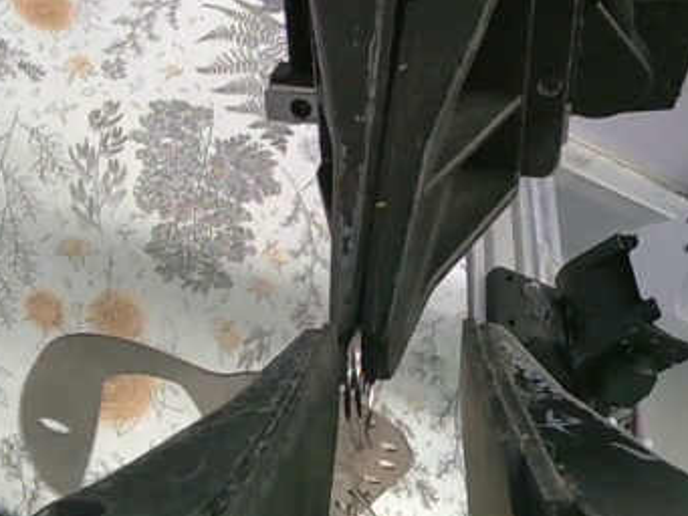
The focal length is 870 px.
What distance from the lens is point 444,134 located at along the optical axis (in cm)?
18.1

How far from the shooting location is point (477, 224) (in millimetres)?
200

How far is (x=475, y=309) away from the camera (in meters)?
0.647

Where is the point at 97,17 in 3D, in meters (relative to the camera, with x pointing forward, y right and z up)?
(0.623, -0.173, 0.171)

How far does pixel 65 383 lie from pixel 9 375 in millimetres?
28

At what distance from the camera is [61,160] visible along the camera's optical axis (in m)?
0.546

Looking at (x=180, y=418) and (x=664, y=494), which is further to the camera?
(x=180, y=418)

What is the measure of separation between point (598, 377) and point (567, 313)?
0.144 ft

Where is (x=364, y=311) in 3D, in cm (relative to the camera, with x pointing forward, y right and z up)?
(16.1, 0.4, -1.0)

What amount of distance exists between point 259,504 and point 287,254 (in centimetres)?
51.7

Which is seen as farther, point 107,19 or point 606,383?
point 107,19

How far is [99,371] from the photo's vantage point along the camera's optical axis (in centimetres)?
48.6

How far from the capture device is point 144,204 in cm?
55.8

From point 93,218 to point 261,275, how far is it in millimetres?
109

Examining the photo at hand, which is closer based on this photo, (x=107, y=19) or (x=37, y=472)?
(x=37, y=472)

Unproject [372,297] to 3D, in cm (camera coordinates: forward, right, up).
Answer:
(16.0, 0.6, -0.7)

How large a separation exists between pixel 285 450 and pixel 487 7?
0.106m

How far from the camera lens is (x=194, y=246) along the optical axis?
55.9 centimetres

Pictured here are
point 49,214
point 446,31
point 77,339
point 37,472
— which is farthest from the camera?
point 49,214

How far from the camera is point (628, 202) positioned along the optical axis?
0.822 metres

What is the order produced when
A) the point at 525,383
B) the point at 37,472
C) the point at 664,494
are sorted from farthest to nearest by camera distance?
the point at 37,472, the point at 525,383, the point at 664,494

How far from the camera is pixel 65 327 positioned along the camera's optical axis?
48.9cm

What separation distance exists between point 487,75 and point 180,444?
132mm
